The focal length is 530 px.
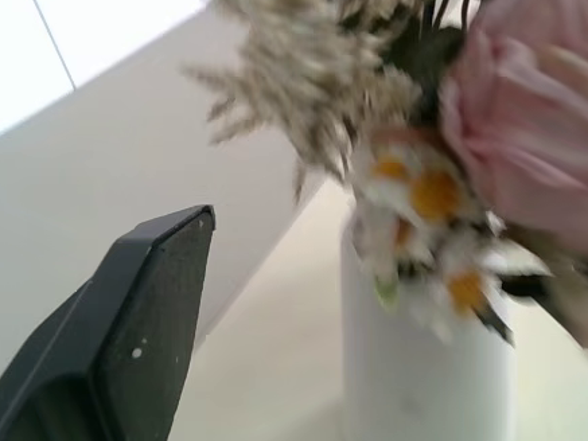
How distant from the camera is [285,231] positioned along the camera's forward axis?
39.8 cm

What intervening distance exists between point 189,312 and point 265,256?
292mm

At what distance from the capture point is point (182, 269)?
89 mm

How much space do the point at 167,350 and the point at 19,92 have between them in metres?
0.644

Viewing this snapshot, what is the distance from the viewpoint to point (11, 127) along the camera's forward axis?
2.042ft

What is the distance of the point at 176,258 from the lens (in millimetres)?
85

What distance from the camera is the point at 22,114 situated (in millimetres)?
637

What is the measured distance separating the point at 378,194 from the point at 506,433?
17.6 cm

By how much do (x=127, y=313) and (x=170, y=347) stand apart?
17 millimetres

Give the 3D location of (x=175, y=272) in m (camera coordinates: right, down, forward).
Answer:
(-0.018, 0.008, 0.084)

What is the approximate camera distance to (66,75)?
0.675 metres

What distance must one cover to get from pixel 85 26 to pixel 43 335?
706 millimetres

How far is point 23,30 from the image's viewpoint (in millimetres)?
611

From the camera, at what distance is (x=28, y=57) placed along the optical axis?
2.054 feet

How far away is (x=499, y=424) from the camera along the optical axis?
0.732 feet

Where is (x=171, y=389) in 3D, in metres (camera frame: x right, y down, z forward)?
(-0.018, 0.025, 0.083)

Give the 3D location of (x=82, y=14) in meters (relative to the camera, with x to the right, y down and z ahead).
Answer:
(-0.266, -0.261, 0.673)
